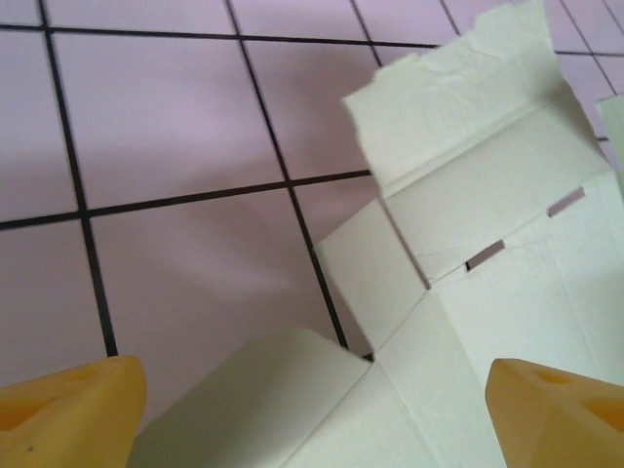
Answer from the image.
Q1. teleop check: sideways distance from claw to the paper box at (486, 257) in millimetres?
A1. right: 73

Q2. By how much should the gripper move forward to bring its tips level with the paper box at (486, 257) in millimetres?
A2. 74

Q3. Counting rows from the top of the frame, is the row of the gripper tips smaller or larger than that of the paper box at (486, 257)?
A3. larger

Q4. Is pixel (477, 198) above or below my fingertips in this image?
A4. above

